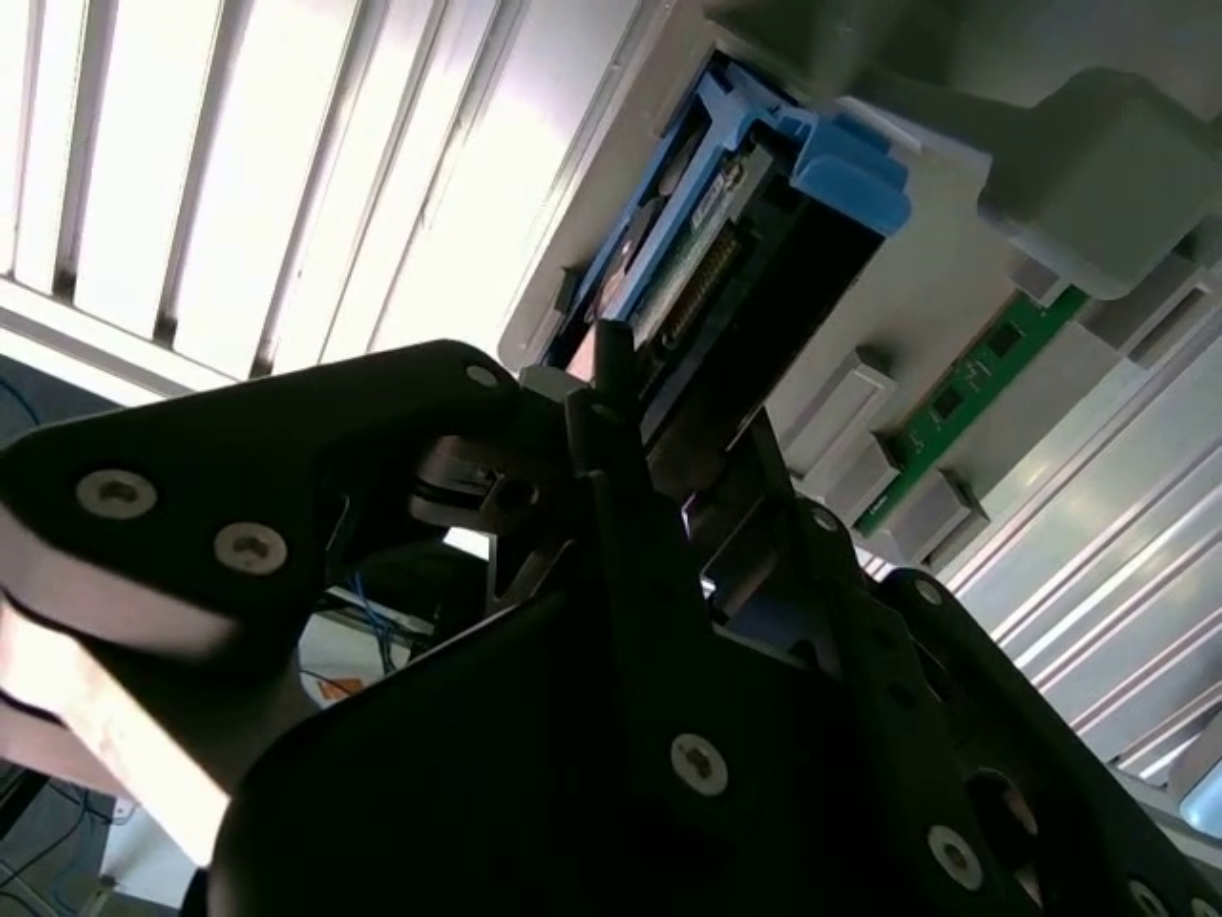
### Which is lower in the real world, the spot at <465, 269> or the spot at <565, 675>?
spot at <465, 269>

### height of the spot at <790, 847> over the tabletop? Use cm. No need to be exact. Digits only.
23

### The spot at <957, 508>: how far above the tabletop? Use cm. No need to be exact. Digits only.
3

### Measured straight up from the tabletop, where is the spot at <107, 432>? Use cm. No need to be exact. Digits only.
21

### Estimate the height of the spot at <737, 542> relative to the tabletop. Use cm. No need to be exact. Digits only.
17

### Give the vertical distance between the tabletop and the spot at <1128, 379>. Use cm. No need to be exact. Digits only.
0

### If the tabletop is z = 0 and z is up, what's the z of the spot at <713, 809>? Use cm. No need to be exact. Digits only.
24

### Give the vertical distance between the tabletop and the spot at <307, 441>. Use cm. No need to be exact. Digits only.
20

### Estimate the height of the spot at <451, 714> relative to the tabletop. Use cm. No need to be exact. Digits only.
23

